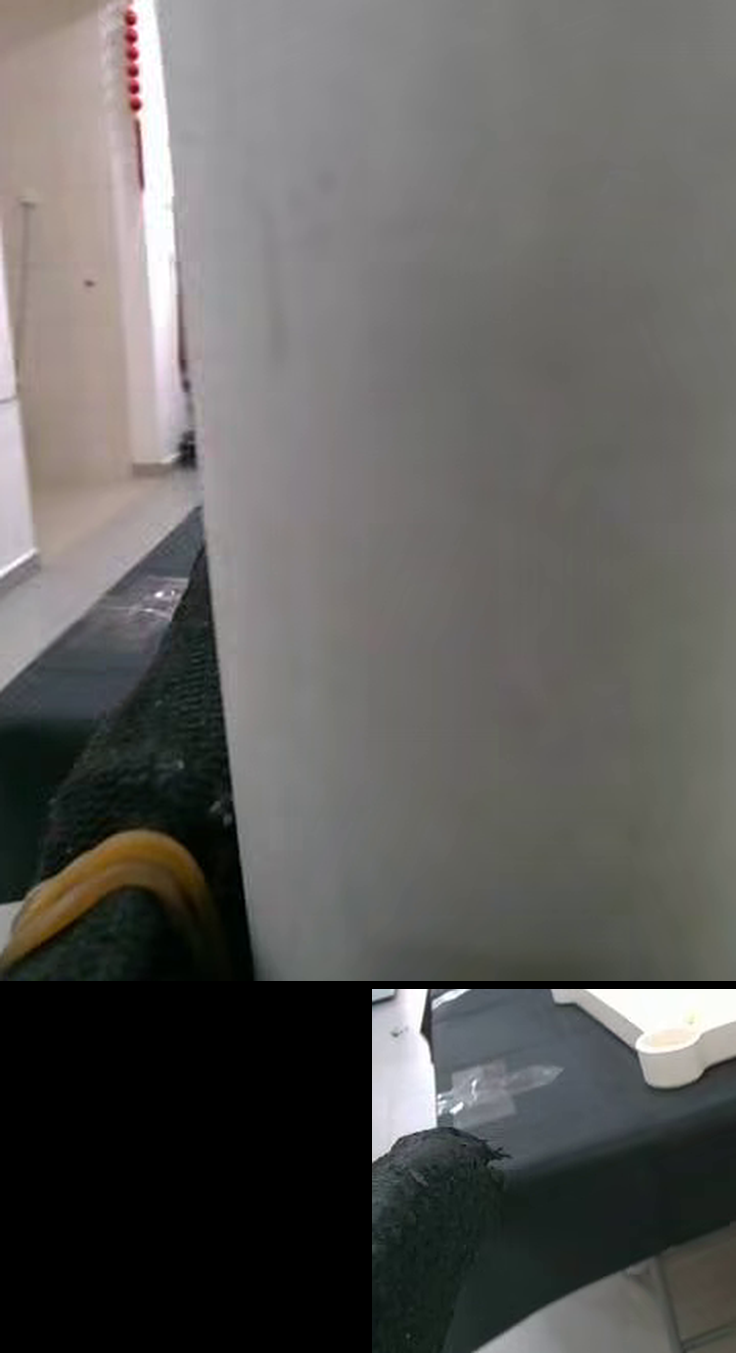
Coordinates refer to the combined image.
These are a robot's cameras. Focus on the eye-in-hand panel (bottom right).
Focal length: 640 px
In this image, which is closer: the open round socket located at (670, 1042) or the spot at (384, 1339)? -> spot at (384, 1339)
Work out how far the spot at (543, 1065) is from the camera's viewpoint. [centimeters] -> 66.5
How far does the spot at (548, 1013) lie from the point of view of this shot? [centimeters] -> 81.6
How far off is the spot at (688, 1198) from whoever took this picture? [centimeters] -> 50.8
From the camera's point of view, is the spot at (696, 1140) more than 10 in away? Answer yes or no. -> yes
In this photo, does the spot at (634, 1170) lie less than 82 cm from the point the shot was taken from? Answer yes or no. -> yes
